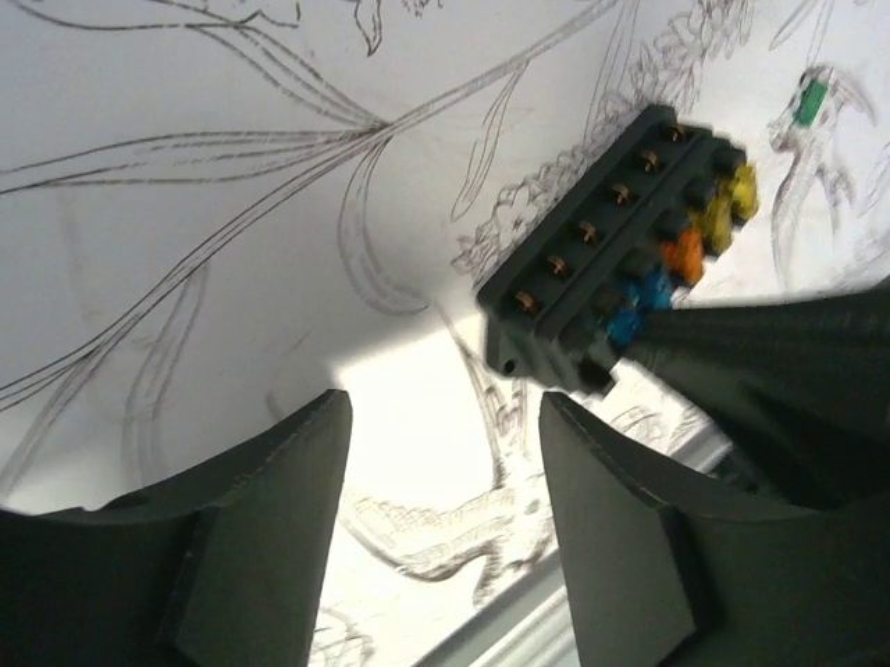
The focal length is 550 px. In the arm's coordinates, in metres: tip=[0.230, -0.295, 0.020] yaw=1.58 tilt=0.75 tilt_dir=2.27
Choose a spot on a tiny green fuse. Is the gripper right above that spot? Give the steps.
Tiny green fuse: pixel (811, 100)
Spot straight below the gripper: (392, 377)
Gap right in the picture: about 0.221 m
Gap up in the picture: about 0.073 m
Picture right, in the arm's axes = (cos(yaw), sin(yaw)) = (cos(1.58), sin(1.58)) = (-0.009, 1.000)
Picture up, in the arm's axes = (-sin(yaw), cos(yaw)) = (-1.000, -0.009)
Move = gap right * picture right + gap up * picture up = 0.221 * (-0.009, 1.000) + 0.073 * (-1.000, -0.009) = (-0.075, 0.220) m
Goal = tip + move = (0.230, -0.295) + (-0.075, 0.220) = (0.155, -0.075) m
Length of the move = sqrt((-0.075)^2 + 0.220^2) = 0.232 m
Lined up (within 0.02 m)? 0.232 >= 0.02, so no
